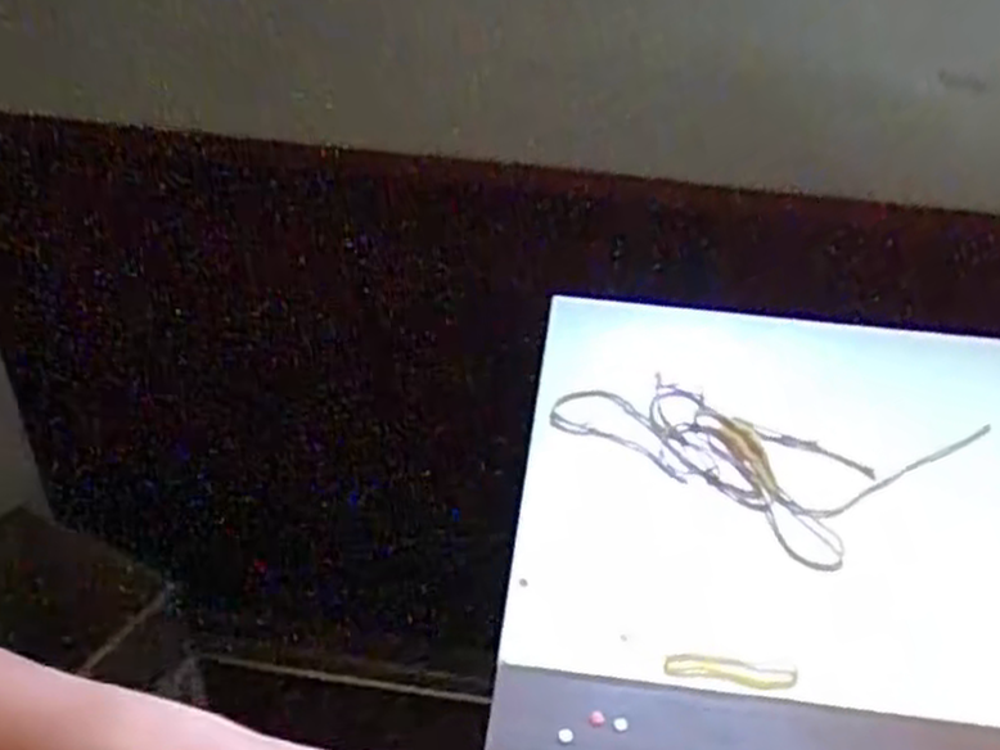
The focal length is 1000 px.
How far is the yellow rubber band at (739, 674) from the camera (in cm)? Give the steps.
Endpoints: (664, 662), (796, 682)
Real size ≈ 5.5 cm
Size in the image = √((796 - 664)² + (682 - 662)²) = 134 px
Distance = focal length × real size / size in the image = 1000 × 5.5 / 134 = 41.0 cm
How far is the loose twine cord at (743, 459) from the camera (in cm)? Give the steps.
Endpoints: (560, 396), (947, 457)
Real size ≈ 21.3 cm
Size in the image = √((947 - 560)² + (457 - 396)²) = 392 px
Distance = focal length × real size / size in the image = 1000 × 21.3 / 392 = 54.3 cm
